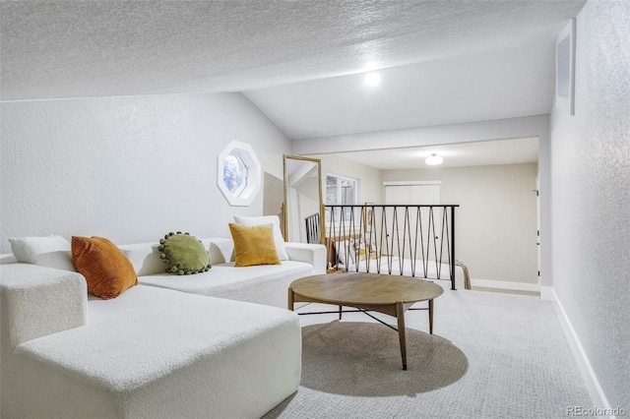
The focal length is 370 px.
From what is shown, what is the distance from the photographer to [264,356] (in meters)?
1.68

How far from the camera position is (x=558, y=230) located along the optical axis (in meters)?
3.39

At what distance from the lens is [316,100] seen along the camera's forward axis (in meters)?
4.57

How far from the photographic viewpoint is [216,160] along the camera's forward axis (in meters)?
4.28

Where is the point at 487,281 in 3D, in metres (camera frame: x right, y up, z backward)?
(3.54, -1.48, -7.65)

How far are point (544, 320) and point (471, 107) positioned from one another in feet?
7.60

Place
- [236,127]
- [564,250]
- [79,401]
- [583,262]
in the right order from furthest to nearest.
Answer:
[236,127] > [564,250] > [583,262] > [79,401]

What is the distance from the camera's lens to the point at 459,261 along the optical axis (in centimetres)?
797

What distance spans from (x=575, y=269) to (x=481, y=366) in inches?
37.8

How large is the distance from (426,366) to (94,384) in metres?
1.75

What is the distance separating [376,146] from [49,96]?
3758mm

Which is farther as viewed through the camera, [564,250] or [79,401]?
[564,250]

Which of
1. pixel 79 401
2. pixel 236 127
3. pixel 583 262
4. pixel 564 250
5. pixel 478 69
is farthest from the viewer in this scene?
pixel 236 127

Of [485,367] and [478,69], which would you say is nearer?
[485,367]

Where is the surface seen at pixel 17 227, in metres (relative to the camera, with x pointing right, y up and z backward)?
(-2.05, -0.13, -2.56)

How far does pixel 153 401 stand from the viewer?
3.94ft

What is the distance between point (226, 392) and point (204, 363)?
188mm

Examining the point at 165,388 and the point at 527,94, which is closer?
the point at 165,388

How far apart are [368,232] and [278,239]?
469cm

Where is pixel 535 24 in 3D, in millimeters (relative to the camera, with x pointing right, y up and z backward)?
(1426, 1202, -2418)

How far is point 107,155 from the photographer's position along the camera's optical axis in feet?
10.4

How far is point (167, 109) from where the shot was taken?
371 centimetres

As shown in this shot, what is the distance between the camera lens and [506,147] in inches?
233
